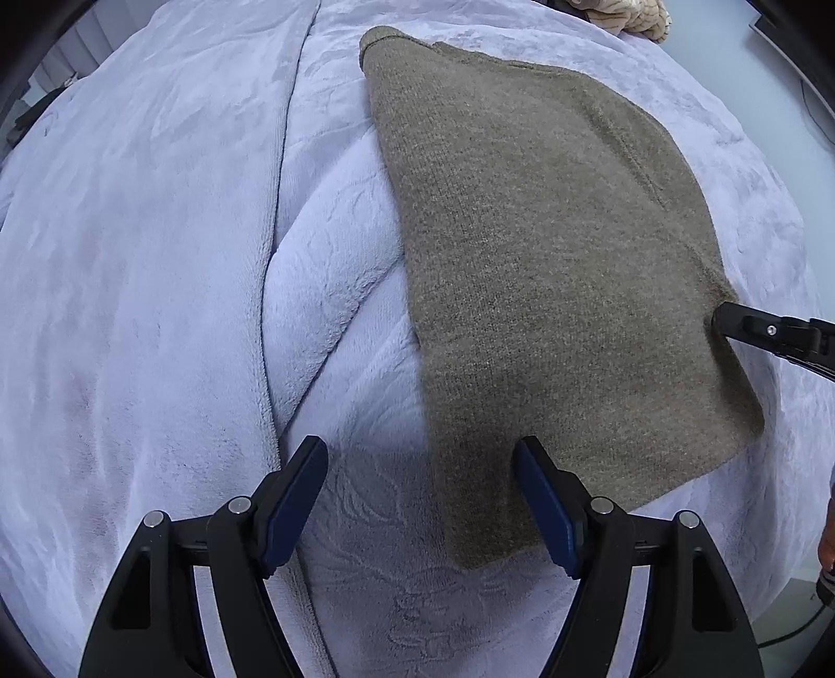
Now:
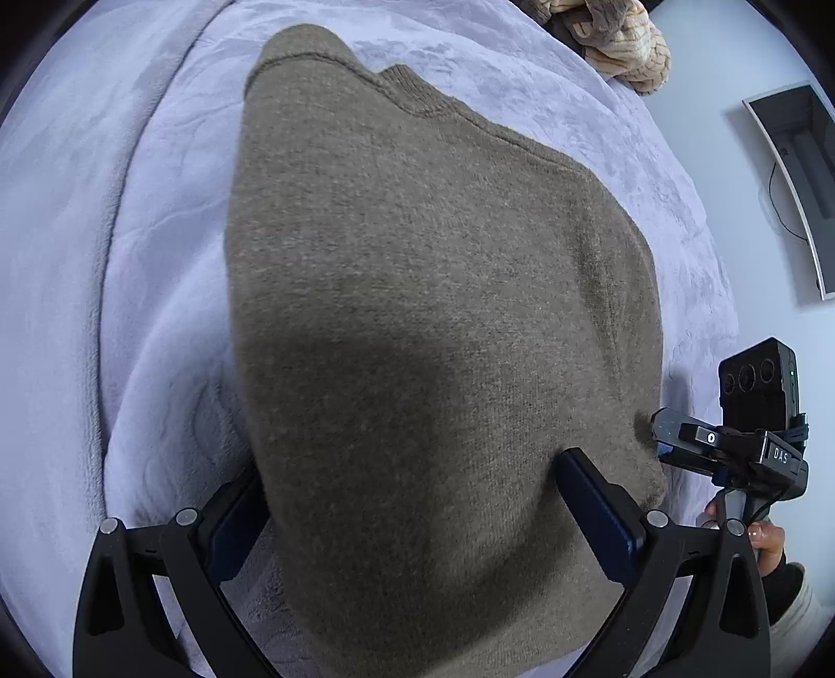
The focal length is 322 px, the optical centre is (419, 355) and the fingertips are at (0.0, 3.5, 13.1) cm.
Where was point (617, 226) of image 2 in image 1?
[613, 99]
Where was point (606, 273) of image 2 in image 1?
[611, 122]
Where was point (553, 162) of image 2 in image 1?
[552, 72]
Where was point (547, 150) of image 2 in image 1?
[546, 67]
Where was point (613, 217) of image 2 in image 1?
[609, 95]
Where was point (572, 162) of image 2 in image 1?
[566, 70]
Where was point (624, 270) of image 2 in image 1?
[628, 122]
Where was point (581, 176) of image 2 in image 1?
[575, 75]
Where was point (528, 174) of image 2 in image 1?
[536, 80]
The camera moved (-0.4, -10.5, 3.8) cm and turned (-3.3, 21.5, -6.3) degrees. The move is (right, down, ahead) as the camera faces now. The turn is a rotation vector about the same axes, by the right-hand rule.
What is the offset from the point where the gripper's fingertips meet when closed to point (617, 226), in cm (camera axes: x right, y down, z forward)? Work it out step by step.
Match in image 1: (613, 99)
Lens distortion: too large to triangulate
Estimated depth ≈ 13.2 cm
Right of the camera ≈ 10.1 cm
Down from the camera ≈ -6.6 cm
Offset = (right, down, depth) - fingertips = (10.1, -6.6, 13.2) - (0.0, 3.5, 13.1) = (10.1, -10.1, 0.1) cm
Is that point where the fingertips would close? no
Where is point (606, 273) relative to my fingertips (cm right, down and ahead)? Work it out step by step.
Match in image 1: (611, 122)
Lens distortion: too large to triangulate
Estimated depth ≈ 12.6 cm
Right of the camera ≈ 8.5 cm
Down from the camera ≈ -3.8 cm
Offset = (right, down, depth) - fingertips = (8.5, -3.8, 12.6) - (0.0, 3.5, 13.1) = (8.5, -7.3, -0.5) cm
Is that point where the fingertips would close? no
